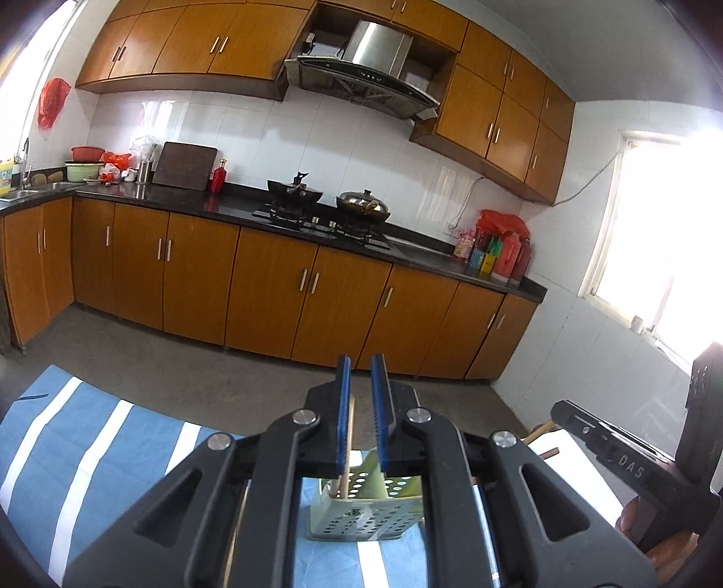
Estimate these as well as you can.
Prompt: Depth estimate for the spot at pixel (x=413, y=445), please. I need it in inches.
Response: approx. 2.8 in

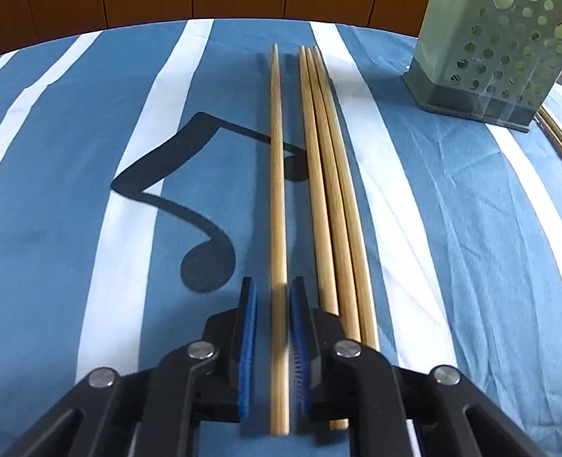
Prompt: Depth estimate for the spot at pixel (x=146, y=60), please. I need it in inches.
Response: approx. 9.0 in

